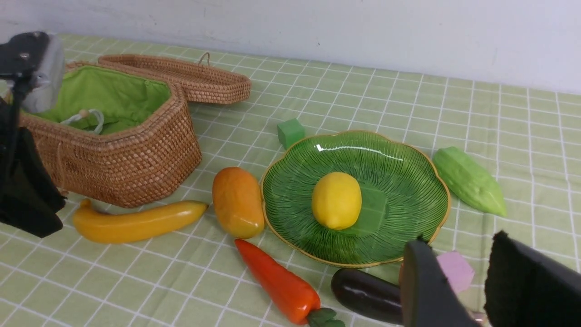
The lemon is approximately 2.6 inches in width.
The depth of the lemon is 20.8 inches.
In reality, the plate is 9.8 inches wide.
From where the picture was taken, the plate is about 22.4 inches away.
